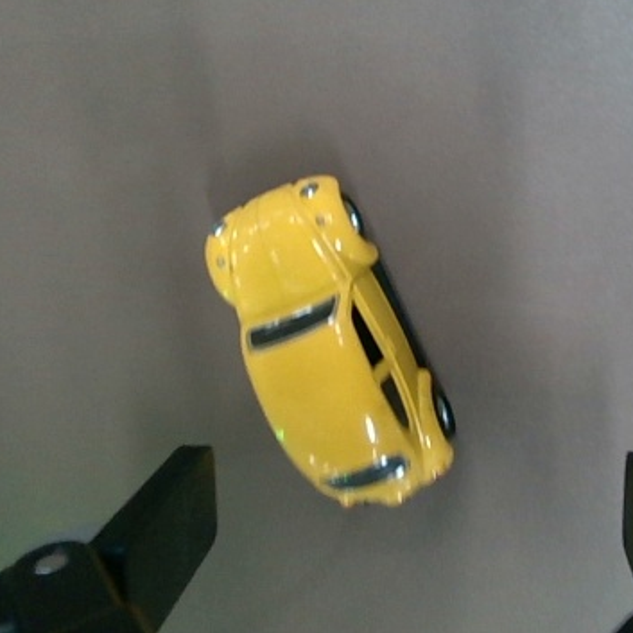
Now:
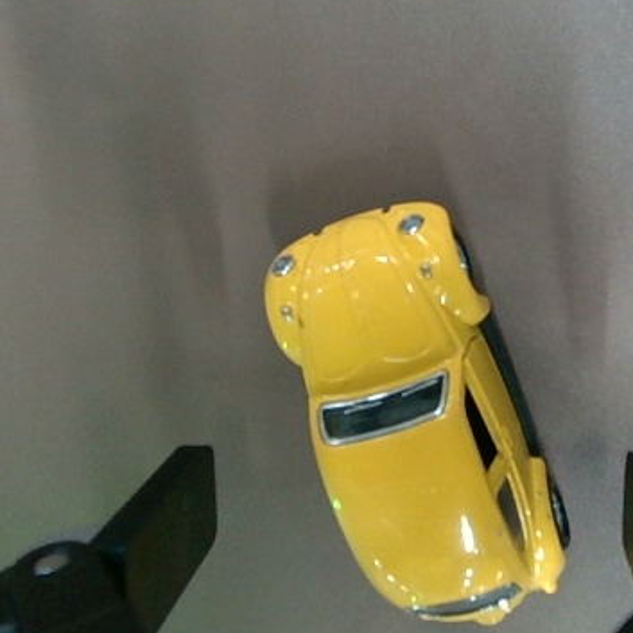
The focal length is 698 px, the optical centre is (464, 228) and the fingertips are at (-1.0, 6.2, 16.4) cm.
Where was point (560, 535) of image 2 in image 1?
[444, 428]
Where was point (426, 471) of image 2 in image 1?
[324, 365]
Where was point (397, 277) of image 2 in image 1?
[300, 230]
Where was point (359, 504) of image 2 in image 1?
[277, 396]
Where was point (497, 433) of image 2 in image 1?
[382, 341]
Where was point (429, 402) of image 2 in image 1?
[325, 317]
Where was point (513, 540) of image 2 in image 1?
[397, 419]
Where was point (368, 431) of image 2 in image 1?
[281, 340]
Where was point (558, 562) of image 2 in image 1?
[445, 451]
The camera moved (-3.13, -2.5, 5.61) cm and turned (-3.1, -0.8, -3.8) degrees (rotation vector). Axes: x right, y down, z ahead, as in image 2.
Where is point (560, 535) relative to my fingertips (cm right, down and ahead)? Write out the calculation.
Same point in image 1: (444, 428)
Lens distortion: small
Without the rotation = (444, 428) rotated by (3.1, 0.8, 3.8) degrees = (442, 386)
Parallax in y = 386 - 535 = -149 px
Pixels from centre = 386 - 228 = 158 px
Depth = (focal length * move down - pixels from centre * move ahead) / parallax = (698 * (-2.5) - 158 * 5.61) / (-149) = (-1745 - 886.38) / (-149) = -2631.38 / (-149) = 17.7 cm
Right of the camera = (x - centre x) * depth / focal length = (560 - 464) * 17.7 / 698 = 2.4 cm
Down from the camera = (y - centre y) * depth / focal length = (535 - 228) * 17.7 / 698 = 7.8 cm
Offset = (right, down, depth) - fingertips = (2.4, 7.8, 17.7) - (-1.0, 6.2, 16.4) = (3.4, 1.6, 1.3) cm
Between the fingers? maybe
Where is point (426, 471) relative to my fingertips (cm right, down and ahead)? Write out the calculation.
Same point in image 1: (324, 365)
Lens distortion: small
Without the rotation = (324, 365) rotated by (3.1, 0.8, 3.8) degrees = (328, 317)
Parallax in y = 317 - 471 = -154 px
Pixels from centre = 317 - 228 = 89 px
Depth = (focal length * move down - pixels from centre * move ahead) / parallax = (698 * (-2.5) - 89 * 5.61) / (-154) = (-1745 - 499.29) / (-154) = -2244.29 / (-154) = 14.6 cm
Right of the camera = (x - centre x) * depth / focal length = (426 - 464) * 14.6 / 698 = -0.8 cm
Down from the camera = (y - centre y) * depth / focal length = (471 - 228) * 14.6 / 698 = 5.1 cm
Offset = (right, down, depth) - fingertips = (-0.8, 5.1, 14.6) - (-1.0, 6.2, 16.4) = (0.2, -1.1, -1.8) cm
Between the fingers? maybe
